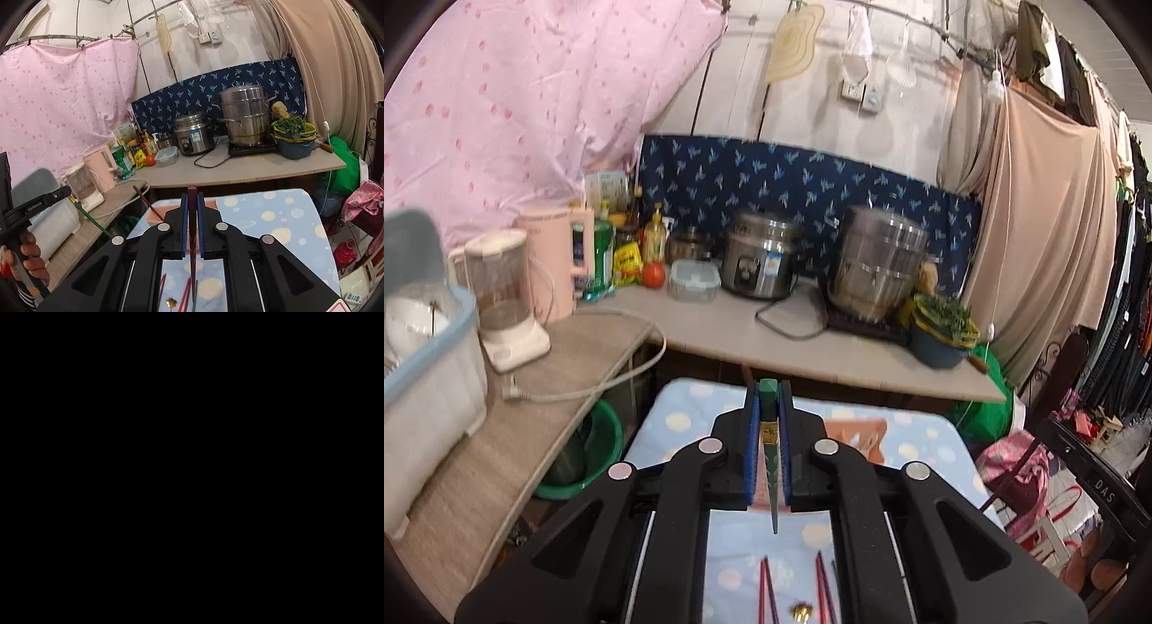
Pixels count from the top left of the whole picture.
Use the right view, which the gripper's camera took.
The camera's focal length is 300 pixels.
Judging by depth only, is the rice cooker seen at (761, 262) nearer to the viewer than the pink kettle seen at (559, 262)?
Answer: no
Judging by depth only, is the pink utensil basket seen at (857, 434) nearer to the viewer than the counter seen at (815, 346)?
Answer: yes
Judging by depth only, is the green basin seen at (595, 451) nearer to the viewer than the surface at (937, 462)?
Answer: no
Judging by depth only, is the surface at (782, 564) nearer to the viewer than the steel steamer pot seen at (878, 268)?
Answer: yes
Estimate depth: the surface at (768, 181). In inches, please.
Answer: roughly 41.5 in
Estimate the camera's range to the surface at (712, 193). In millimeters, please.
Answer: roughly 1100 mm
